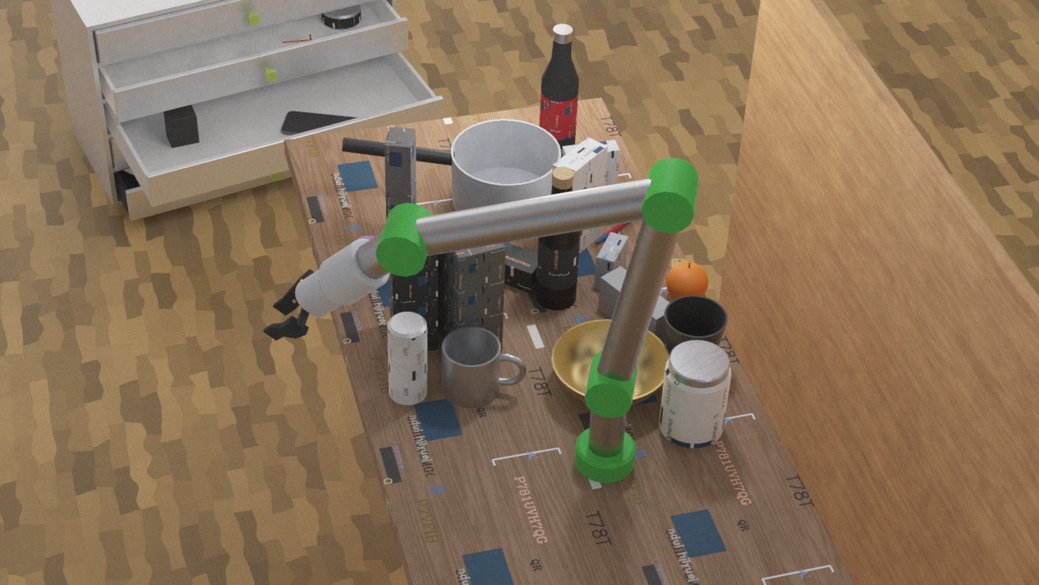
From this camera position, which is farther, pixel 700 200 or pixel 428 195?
pixel 700 200

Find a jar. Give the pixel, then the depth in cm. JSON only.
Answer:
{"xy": [695, 394], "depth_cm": 236.8}

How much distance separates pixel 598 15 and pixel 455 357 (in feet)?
6.843

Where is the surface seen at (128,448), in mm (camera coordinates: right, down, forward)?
(-715, 286, 3292)

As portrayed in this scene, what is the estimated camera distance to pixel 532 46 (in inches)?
170.32

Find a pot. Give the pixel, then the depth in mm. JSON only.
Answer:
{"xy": [488, 162], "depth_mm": 2883}

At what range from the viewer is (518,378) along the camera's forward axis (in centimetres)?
248.8

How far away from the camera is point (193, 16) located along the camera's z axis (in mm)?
3608

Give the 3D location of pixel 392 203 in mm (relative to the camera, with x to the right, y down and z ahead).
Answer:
(-189, -134, 2686)

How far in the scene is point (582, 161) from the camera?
2.634 metres

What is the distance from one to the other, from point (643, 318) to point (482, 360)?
1.257ft

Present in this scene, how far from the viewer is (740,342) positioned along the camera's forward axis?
11.121 feet

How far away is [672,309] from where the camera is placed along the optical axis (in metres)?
2.538

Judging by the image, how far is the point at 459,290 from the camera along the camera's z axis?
246.4cm

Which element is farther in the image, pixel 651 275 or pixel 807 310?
pixel 807 310

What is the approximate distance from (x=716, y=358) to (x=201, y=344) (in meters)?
1.423

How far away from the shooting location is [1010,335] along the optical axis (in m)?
2.354

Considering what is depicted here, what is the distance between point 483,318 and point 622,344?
0.331 m

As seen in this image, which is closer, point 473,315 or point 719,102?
point 473,315
